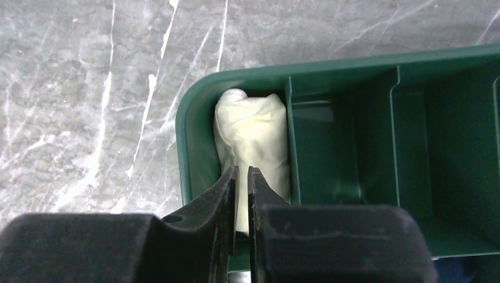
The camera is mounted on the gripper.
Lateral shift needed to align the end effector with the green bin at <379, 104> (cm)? Right by 9.1 cm
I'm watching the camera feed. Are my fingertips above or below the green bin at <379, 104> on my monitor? Below
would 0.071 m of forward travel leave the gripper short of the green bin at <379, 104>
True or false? False
